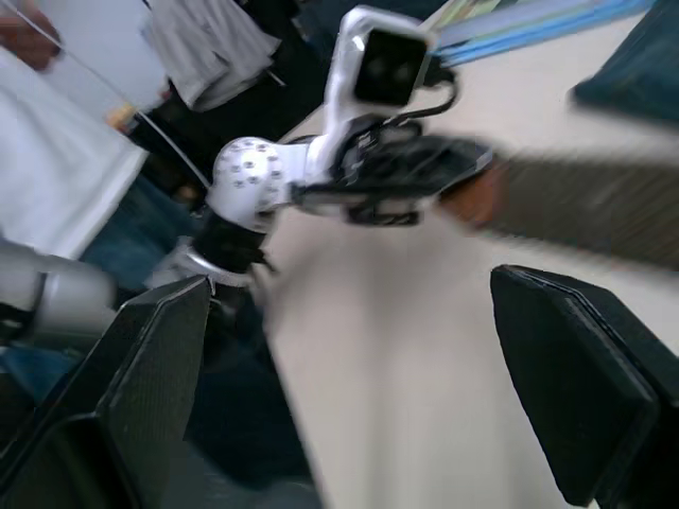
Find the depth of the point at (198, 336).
3.7 inches
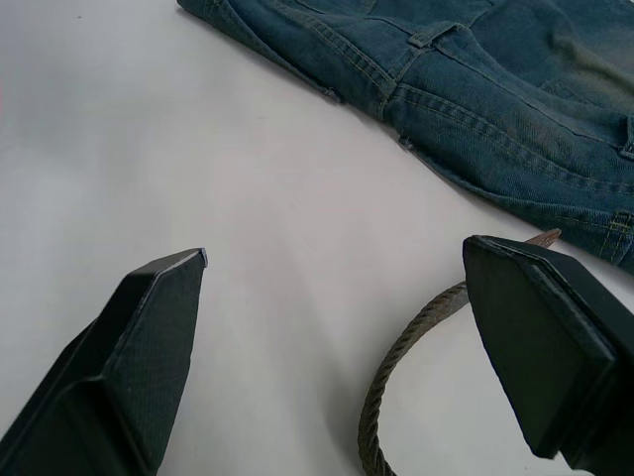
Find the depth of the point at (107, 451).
2.3 inches
